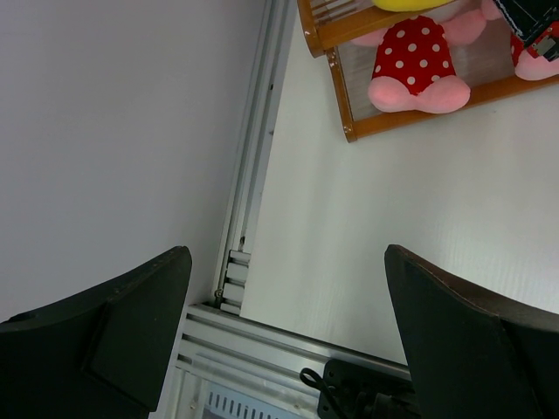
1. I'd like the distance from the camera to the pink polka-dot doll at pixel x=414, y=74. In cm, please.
about 33.9 cm
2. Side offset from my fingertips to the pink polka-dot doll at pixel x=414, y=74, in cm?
12.7 cm right
